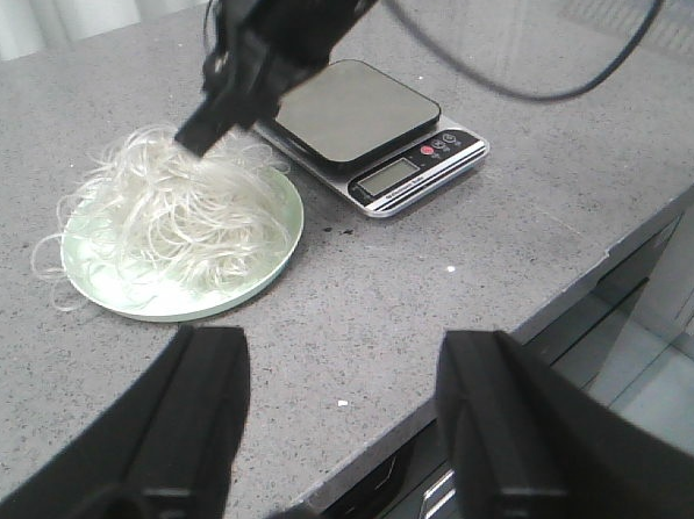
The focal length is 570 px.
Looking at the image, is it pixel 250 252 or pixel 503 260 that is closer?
pixel 250 252

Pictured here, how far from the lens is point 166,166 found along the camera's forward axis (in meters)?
0.40

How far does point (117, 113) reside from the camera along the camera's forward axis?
59.6 cm

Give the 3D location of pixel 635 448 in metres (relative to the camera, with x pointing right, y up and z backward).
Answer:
(0.036, -0.024, -0.074)

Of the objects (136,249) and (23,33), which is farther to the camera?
(23,33)

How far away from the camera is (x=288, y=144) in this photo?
51.0cm

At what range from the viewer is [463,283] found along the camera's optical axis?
16.74 inches

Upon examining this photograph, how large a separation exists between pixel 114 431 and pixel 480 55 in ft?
2.23

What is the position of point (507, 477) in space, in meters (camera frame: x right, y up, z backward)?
(0.022, -0.030, -0.079)

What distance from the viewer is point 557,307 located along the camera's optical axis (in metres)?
0.42

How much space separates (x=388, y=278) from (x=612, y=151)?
0.882ft

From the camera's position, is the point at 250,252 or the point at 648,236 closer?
the point at 250,252

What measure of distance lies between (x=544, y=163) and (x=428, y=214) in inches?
5.23

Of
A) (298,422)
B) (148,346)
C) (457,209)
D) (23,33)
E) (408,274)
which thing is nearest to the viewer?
(298,422)

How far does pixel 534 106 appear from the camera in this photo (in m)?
0.59

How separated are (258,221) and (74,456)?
1.103ft

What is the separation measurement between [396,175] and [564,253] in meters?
0.15

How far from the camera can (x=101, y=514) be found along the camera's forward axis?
0.07 meters

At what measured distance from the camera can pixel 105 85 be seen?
638 mm

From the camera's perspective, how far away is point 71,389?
1.213 ft

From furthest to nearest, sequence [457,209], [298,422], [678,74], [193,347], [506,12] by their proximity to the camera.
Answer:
[506,12] > [678,74] > [457,209] > [298,422] > [193,347]

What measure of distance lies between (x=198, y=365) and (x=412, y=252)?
36.0 centimetres

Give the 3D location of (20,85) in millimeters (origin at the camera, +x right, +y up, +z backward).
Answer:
(-369, 197, -641)
